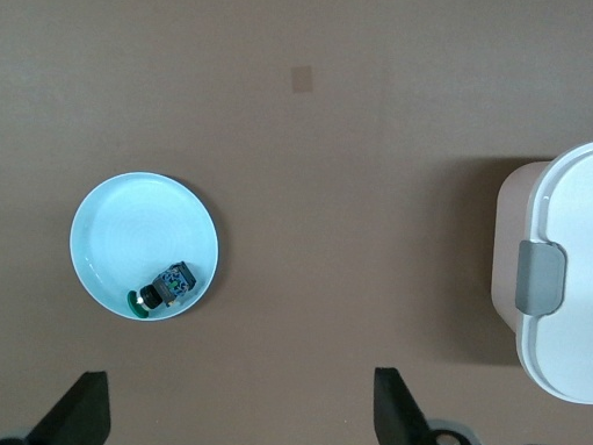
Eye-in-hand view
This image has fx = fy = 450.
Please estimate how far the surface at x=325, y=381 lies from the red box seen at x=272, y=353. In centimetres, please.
Not found.
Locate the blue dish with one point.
x=130, y=225
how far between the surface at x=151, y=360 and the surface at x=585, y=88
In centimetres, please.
62.0
